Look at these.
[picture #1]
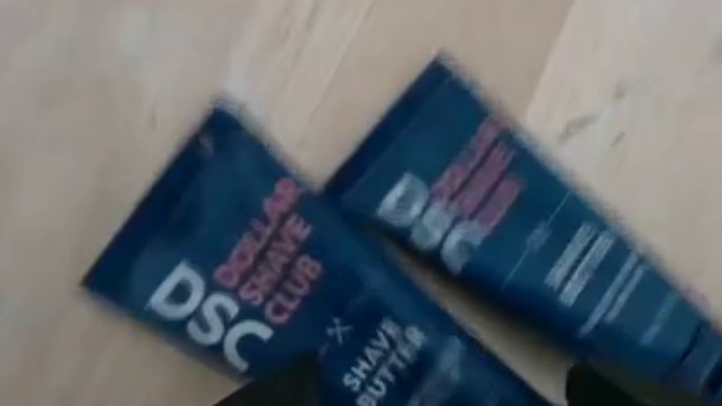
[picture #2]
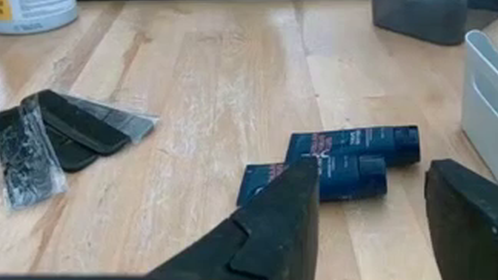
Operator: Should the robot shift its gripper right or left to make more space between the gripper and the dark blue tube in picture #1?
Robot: right
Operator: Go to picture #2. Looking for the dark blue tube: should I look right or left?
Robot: right
